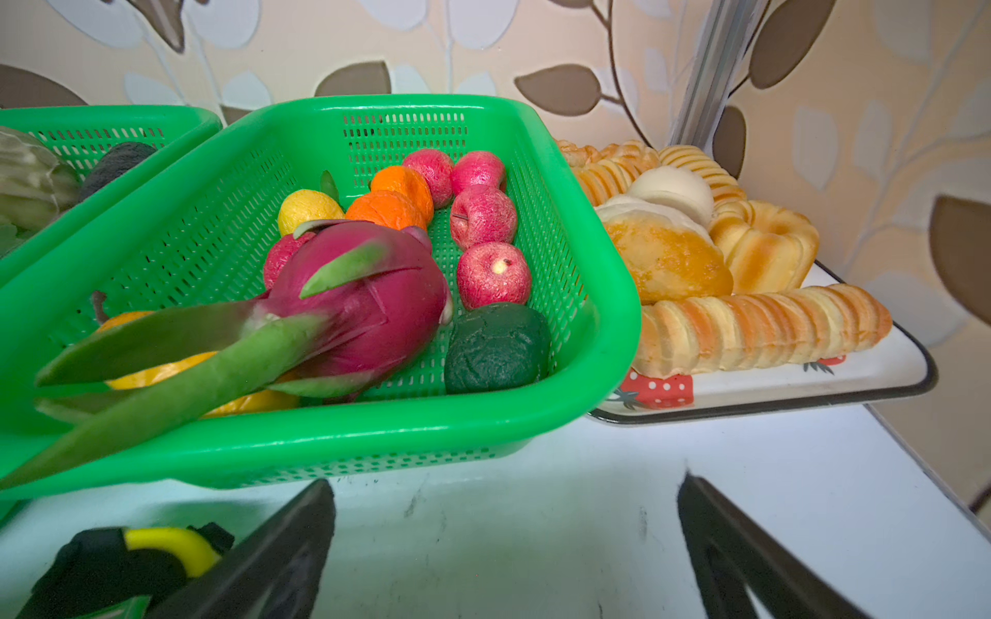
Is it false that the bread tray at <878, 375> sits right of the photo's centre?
no
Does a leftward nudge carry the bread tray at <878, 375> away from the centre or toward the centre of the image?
toward the centre
